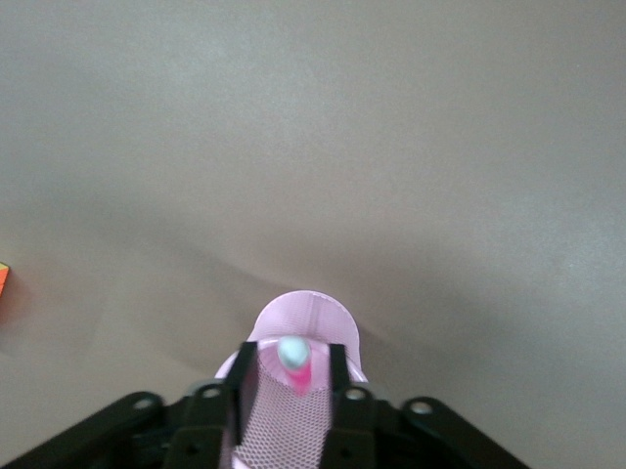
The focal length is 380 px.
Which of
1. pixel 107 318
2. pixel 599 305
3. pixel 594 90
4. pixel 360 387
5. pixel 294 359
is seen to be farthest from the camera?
pixel 107 318

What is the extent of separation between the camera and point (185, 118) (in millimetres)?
271

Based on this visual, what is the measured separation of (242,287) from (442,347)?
15.7 cm

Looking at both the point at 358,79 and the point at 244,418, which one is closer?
the point at 244,418

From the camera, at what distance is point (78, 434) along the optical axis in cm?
9.6

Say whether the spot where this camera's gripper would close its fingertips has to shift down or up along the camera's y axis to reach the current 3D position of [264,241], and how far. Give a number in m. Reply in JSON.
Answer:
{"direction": "up", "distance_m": 0.060}

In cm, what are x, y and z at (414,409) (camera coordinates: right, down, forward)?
(2.8, 5.0, 10.9)

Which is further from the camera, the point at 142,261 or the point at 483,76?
the point at 142,261

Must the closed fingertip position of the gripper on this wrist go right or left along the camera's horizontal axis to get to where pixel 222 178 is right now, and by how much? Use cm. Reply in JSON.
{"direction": "left", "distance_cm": 5.7}

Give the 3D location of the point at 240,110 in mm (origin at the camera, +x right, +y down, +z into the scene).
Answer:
(-54, -91, 268)

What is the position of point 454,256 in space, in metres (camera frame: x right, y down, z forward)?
(0.100, 0.013, 0.273)

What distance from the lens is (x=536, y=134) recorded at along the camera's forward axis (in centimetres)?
25.8

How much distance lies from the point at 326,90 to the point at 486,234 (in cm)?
15.2

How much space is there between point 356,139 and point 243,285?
136 millimetres

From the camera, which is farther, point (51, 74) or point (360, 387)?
point (51, 74)

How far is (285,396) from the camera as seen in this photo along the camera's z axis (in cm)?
25.7

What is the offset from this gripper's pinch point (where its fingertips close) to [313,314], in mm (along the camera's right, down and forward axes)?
(9, -15, 76)

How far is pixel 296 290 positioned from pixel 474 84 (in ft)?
0.625

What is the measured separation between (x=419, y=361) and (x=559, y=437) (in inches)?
4.89

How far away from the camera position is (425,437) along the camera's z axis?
100 millimetres

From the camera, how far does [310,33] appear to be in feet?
0.845

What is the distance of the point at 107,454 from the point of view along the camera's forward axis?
0.305 ft

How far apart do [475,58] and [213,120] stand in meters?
0.185

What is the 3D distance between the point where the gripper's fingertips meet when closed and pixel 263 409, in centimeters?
9.5

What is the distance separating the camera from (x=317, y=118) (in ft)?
0.871

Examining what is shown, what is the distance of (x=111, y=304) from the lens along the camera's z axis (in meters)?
0.295

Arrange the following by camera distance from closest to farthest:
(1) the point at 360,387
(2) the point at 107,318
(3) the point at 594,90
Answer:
(1) the point at 360,387, (3) the point at 594,90, (2) the point at 107,318
